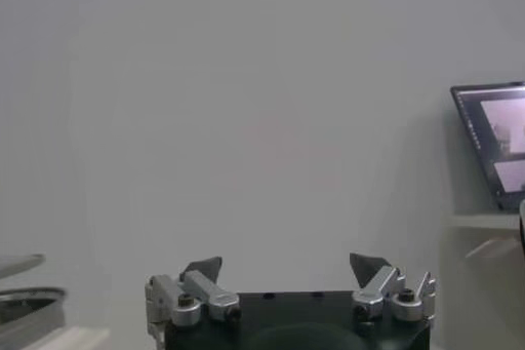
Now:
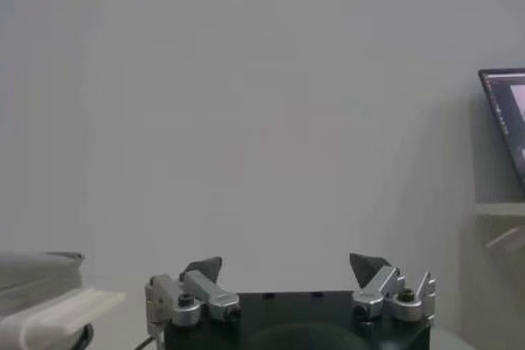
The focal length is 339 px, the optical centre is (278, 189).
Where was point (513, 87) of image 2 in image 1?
[483, 103]
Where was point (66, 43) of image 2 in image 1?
[45, 72]
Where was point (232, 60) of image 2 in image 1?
[212, 84]
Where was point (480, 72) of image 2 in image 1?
[452, 89]
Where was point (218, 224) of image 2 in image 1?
[203, 246]
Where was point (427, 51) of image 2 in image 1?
[400, 70]
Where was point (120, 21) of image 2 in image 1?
[99, 49]
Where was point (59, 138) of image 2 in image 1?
[40, 166]
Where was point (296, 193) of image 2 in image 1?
[280, 212]
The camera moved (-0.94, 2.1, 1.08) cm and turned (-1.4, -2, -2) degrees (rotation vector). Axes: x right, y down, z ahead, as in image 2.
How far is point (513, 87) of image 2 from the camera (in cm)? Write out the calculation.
Same point in image 1: (483, 103)
Lens distortion: small
With the camera's turn undone = (483, 103) rotated by (1.4, 2, 2) degrees = (504, 100)
Parallax in y = 100 - 87 = 13 px
Pixels from centre = 100 - 189 = -89 px
Depth = (focal length * move down - pixels from centre * move ahead) / parallax = (339 * 2.1 - (-89) * 1.08) / 13 = (711.9 - (-96.12)) / 13 = 808.02 / 13 = 62.2 cm
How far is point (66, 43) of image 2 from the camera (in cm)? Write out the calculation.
Same point in image 1: (45, 72)
Lens distortion: small
With the camera's turn undone = (45, 72) rotated by (1.4, 2, 2) degrees = (64, 58)
Parallax in y = 58 - 43 = 15 px
Pixels from centre = 58 - 189 = -131 px
Depth = (focal length * move down - pixels from centre * move ahead) / parallax = (339 * 2.1 - (-131) * 1.08) / 15 = (711.9 - (-141.48)) / 15 = 853.38 / 15 = 56.9 cm
